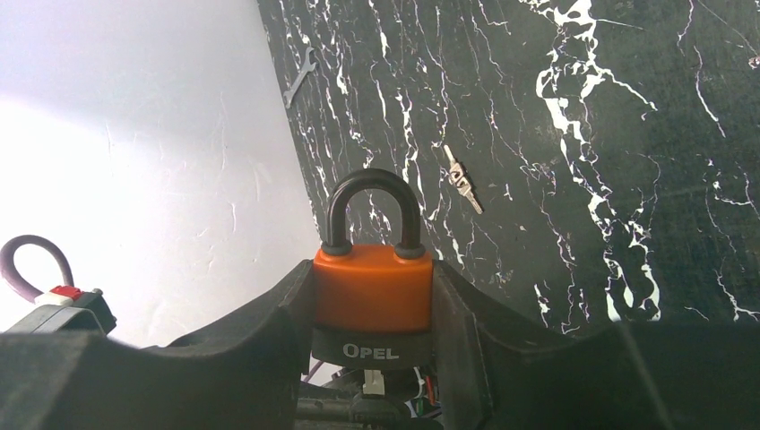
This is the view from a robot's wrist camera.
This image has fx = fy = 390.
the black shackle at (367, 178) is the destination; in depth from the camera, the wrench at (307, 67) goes closer
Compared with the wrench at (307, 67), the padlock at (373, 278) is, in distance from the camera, closer.
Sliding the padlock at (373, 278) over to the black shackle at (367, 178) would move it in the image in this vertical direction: up.
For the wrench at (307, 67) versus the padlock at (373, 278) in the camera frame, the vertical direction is up.
